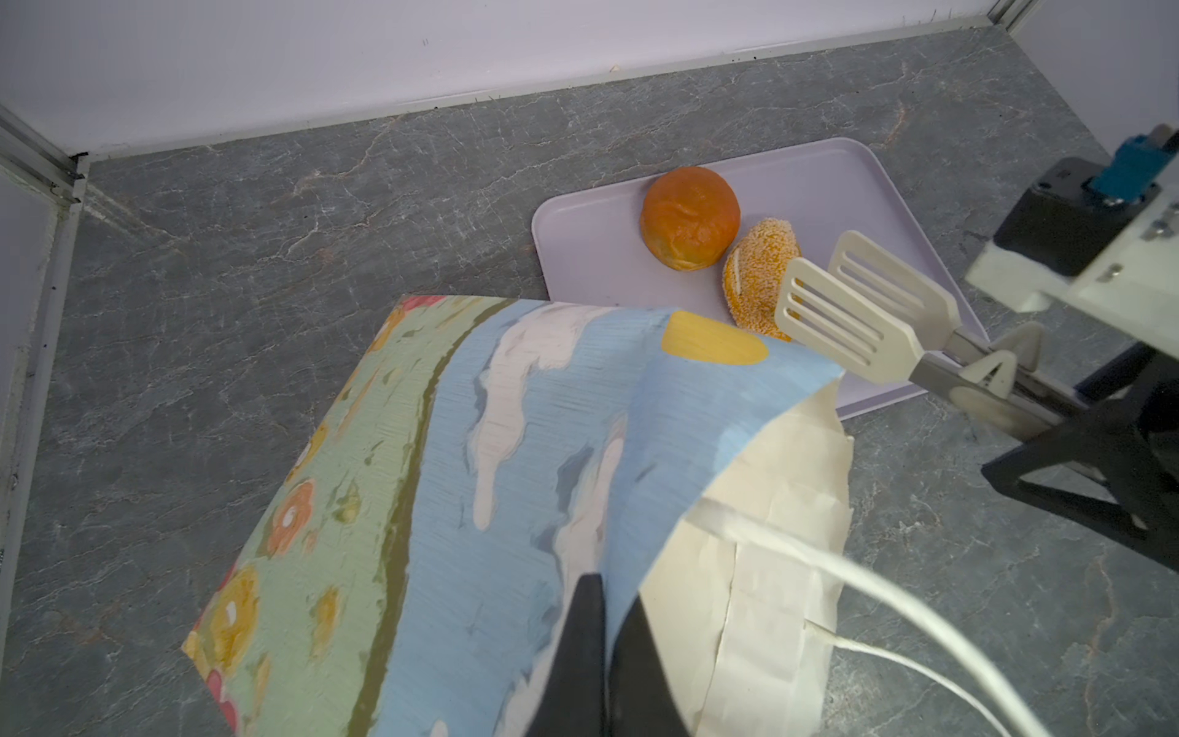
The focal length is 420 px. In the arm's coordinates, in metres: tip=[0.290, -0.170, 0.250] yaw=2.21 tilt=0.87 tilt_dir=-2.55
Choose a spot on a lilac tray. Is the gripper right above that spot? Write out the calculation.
Lilac tray: pixel (593, 255)
Where the gripper would land: (574, 569)
Error right in the image ≈ 0.016 m
Error up in the image ≈ 0.257 m
Image right, in the arm's axes = (cos(yaw), sin(yaw)) = (cos(2.21), sin(2.21)) = (-0.597, 0.803)
Image up, in the arm's axes = (-sin(yaw), cos(yaw)) = (-0.803, -0.597)
Move = error right × image right + error up × image up = 0.016 × (-0.597, 0.803) + 0.257 × (-0.803, -0.597) = (-0.216, -0.141) m
New position = tip + move = (0.290, -0.170) + (-0.216, -0.141) = (0.074, -0.311) m
Distance to move = √((-0.216)² + (-0.141)²) = 0.258 m
Lined up (within 0.02 m)? 0.258 ≥ 0.02, so no
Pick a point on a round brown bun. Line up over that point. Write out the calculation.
Round brown bun: pixel (691, 217)
Where the gripper would land: (574, 569)
Error right in the image ≈ 0.100 m
Error up in the image ≈ 0.266 m
Image right, in the arm's axes = (cos(yaw), sin(yaw)) = (cos(2.21), sin(2.21)) = (-0.597, 0.803)
Image up, in the arm's axes = (-sin(yaw), cos(yaw)) = (-0.803, -0.597)
Move = error right × image right + error up × image up = 0.100 × (-0.597, 0.803) + 0.266 × (-0.803, -0.597) = (-0.273, -0.079) m
New position = tip + move = (0.290, -0.170) + (-0.273, -0.079) = (0.017, -0.249) m
Distance to move = √((-0.273)² + (-0.079)²) = 0.284 m
Lined up before moving (within 0.02 m)? 0.284 ≥ 0.02, so no
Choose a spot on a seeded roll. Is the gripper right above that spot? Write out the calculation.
Seeded roll: pixel (759, 274)
Where the gripper would land: (574, 569)
Error right in the image ≈ 0.153 m
Error up in the image ≈ 0.211 m
Image right, in the arm's axes = (cos(yaw), sin(yaw)) = (cos(2.21), sin(2.21)) = (-0.597, 0.803)
Image up, in the arm's axes = (-sin(yaw), cos(yaw)) = (-0.803, -0.597)
Move = error right × image right + error up × image up = 0.153 × (-0.597, 0.803) + 0.211 × (-0.803, -0.597) = (-0.261, -0.003) m
New position = tip + move = (0.290, -0.170) + (-0.261, -0.003) = (0.029, -0.173) m
Distance to move = √((-0.261)² + (-0.003)²) = 0.261 m
Lined up (within 0.02 m)? 0.261 ≥ 0.02, so no
